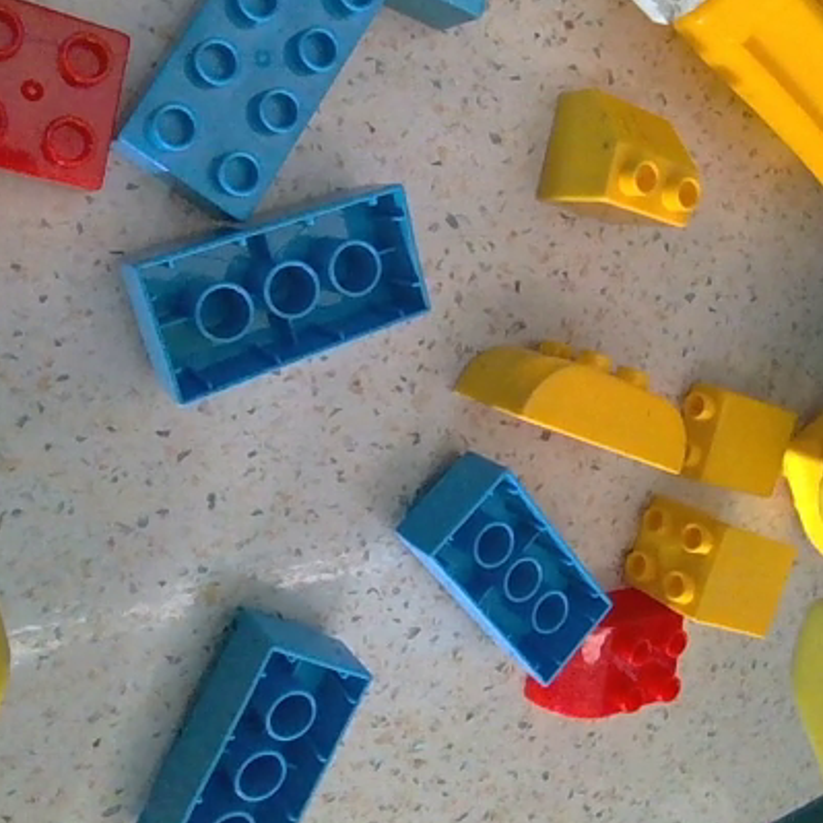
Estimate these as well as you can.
(1) Suppose I flip the picture like a mirror. Where does the blue lego at x=283, y=692 land relative to the yellow brick at x=617, y=166: right or left?
Solution: right
(2) If you nudge a selection box from the blue brick at x=227, y=106 to the yellow brick at x=617, y=166 on this image using arrow keys, do you press left or right?
Solution: right
(3) Which side, left or right, should the arm veer to avoid clipping the blue lego at x=283, y=692?
Solution: right
